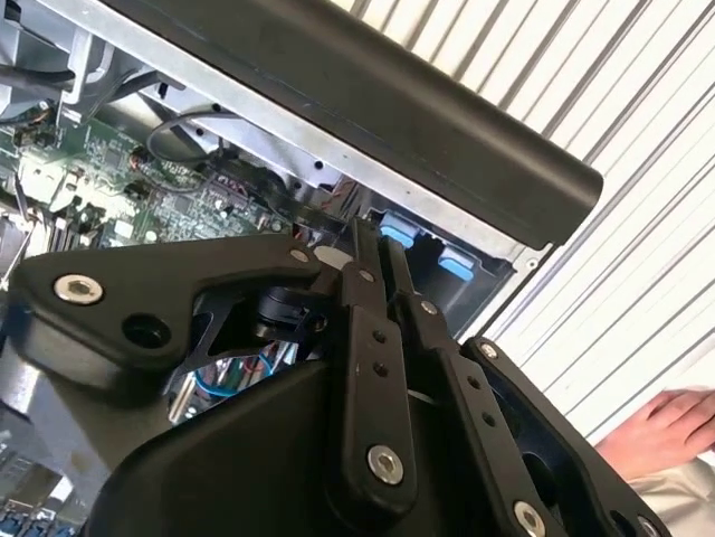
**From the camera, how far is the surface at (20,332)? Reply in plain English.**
The depth is 0.064 m.

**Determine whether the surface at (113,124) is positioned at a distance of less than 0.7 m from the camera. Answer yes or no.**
Yes

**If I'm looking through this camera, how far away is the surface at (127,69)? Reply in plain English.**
Estimated at 0.218 m.

